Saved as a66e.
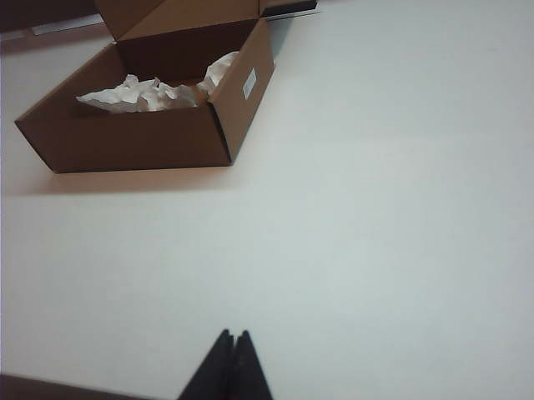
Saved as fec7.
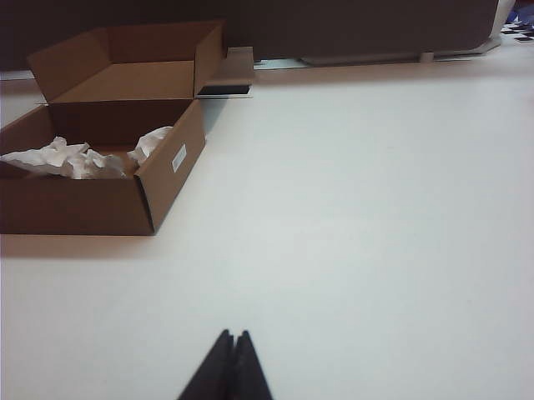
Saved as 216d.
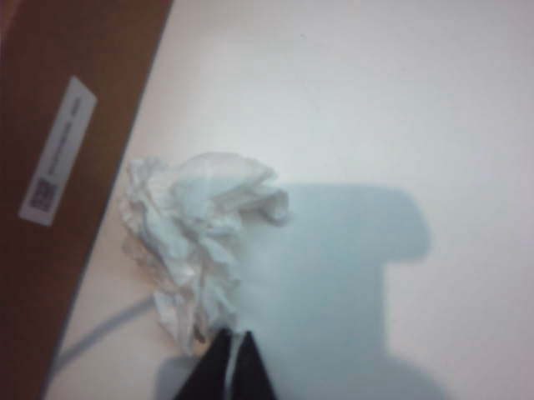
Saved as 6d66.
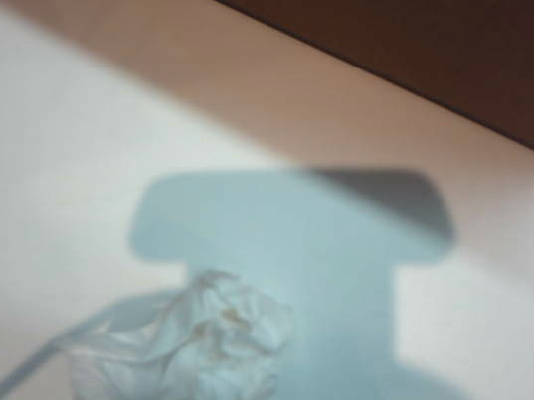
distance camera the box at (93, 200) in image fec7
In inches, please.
About 12.8 inches

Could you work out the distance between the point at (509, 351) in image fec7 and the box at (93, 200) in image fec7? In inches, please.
About 12.8 inches

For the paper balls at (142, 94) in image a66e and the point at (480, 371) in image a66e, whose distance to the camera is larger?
The paper balls at (142, 94) in image a66e

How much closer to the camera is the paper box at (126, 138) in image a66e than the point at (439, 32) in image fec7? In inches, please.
12.9 inches

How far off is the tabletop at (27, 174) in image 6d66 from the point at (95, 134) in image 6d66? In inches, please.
About 0.9 inches

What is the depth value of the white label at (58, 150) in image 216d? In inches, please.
About 4.3 inches

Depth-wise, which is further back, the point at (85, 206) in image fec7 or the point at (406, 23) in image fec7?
The point at (406, 23) in image fec7

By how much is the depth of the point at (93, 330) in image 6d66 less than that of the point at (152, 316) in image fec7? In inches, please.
5.9 inches

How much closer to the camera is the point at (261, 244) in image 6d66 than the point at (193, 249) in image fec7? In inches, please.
8.1 inches

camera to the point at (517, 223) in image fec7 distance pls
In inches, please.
About 12.9 inches

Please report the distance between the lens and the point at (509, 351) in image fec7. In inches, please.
About 9.1 inches

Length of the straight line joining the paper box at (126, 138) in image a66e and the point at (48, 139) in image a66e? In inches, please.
About 3.3 inches

